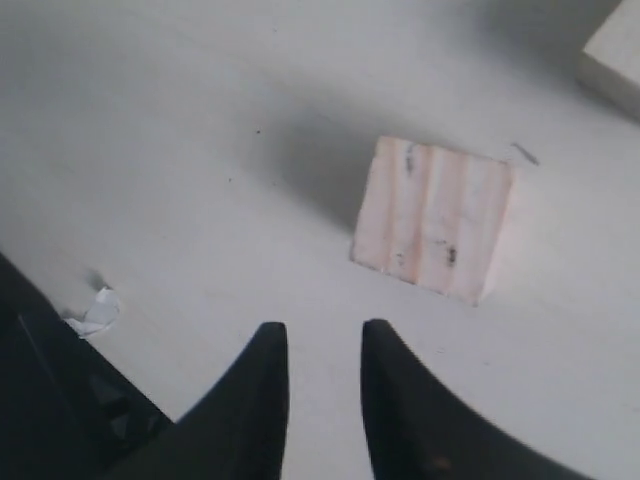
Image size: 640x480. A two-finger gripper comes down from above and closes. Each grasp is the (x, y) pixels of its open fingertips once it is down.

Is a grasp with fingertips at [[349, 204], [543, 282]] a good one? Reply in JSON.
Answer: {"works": true}

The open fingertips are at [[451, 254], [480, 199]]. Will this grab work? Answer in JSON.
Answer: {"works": false, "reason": "too_narrow"}

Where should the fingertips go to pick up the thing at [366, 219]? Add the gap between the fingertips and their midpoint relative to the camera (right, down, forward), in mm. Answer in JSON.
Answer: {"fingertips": [[361, 196], [540, 247]], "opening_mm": 74, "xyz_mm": [51, 0, 202]}

